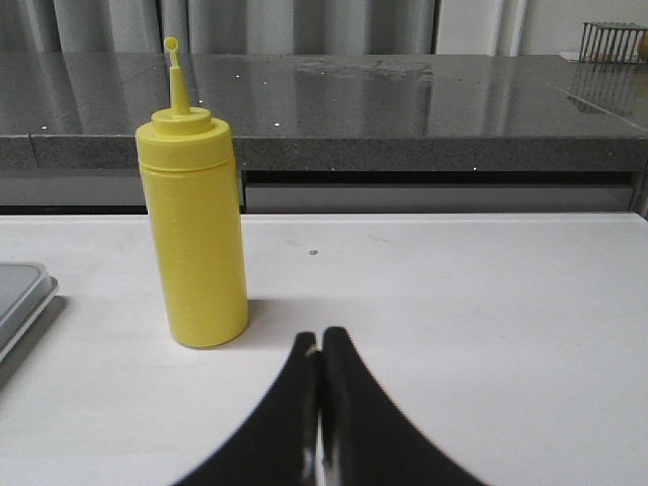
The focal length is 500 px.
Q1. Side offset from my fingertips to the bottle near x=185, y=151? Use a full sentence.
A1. The off-center distance of the bottle from the gripper centerline is 3.5 in to the left.

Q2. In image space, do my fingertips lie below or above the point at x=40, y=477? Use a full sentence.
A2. In the 2D image, the fingertips are above the point at x=40, y=477.

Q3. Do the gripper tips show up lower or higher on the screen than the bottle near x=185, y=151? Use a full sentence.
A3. The gripper tips are lower in the picture.

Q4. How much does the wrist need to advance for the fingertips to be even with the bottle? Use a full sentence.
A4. The along-axis distance from the fingertips to the bottle works out to 8.2 in.

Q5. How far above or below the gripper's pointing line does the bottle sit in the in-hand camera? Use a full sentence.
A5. For the arm to point straight at the bottle, its up/down shift in the gripper's own frame is 0.3 in up.

